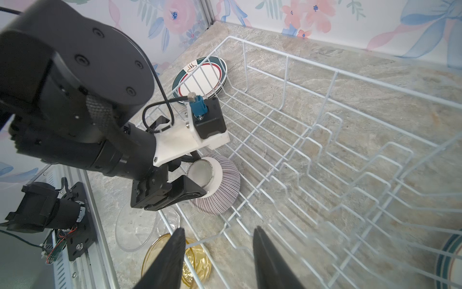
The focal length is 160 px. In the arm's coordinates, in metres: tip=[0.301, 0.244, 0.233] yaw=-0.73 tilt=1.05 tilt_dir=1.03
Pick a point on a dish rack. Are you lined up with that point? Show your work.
Dish rack: pixel (344, 149)
Where the gripper would land if it went straight down: (257, 246)
Offset right in the image ≈ 0.176 m
Offset up in the image ≈ 0.140 m
Image right, in the arm's axes = (cos(yaw), sin(yaw)) = (cos(-0.73), sin(-0.73)) = (0.745, -0.667)
Image up, in the arm's axes = (-sin(yaw), cos(yaw)) = (0.667, 0.745)
Move = offset right × image right + offset up × image up = 0.176 × (0.745, -0.667) + 0.140 × (0.667, 0.745) = (0.225, -0.013) m
Goal = tip + move = (0.301, 0.244) + (0.225, -0.013) = (0.526, 0.231) m
Length of the move = √(0.225² + (-0.013)²) = 0.225 m
Lined up (within 0.02 m)? 0.225 ≥ 0.02, so no
